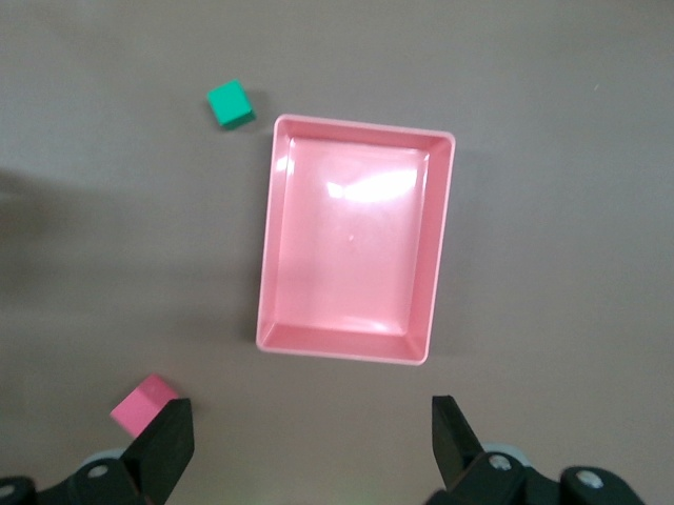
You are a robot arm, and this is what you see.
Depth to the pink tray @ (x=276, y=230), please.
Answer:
Close to 614 millimetres.
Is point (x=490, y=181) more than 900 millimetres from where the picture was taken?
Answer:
No.
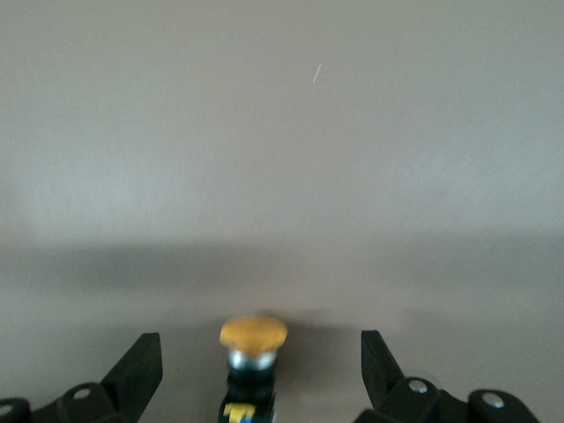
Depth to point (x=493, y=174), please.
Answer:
Close to 210 millimetres.
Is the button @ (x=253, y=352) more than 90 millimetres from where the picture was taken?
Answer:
Yes.
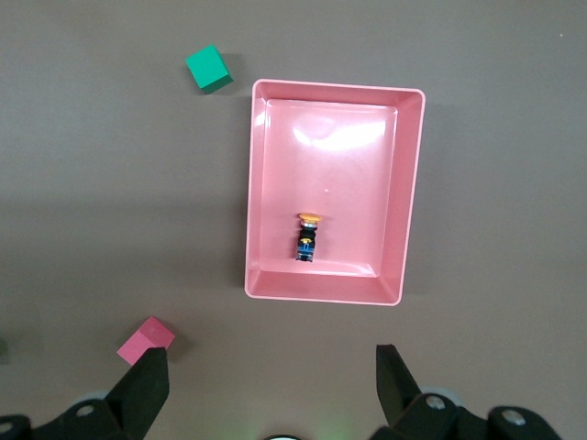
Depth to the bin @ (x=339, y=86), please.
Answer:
Close to 492 millimetres.
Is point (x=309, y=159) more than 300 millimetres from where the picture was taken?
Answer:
Yes.
